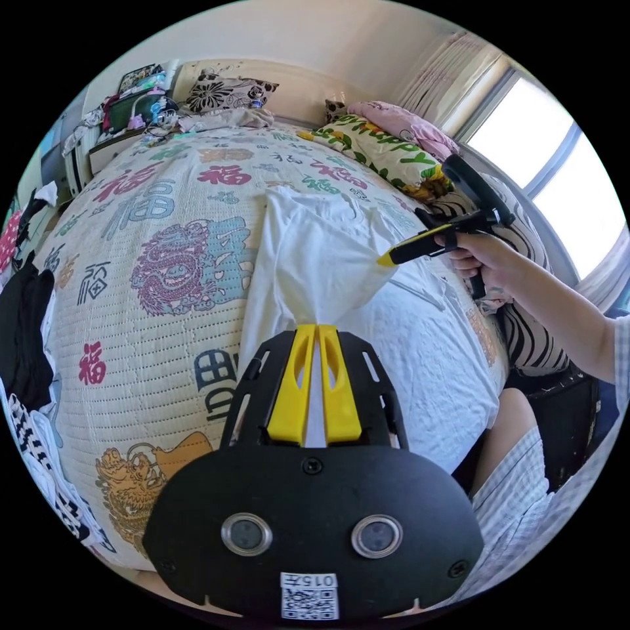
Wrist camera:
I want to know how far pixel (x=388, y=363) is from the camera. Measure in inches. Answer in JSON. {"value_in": 10.1}
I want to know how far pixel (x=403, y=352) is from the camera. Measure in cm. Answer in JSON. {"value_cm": 27.7}
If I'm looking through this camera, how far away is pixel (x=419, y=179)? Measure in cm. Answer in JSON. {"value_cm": 73.0}
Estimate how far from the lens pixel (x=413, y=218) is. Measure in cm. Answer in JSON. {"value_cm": 63.6}
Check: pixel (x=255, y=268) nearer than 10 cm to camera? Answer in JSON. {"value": false}
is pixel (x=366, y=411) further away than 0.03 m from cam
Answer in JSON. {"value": true}
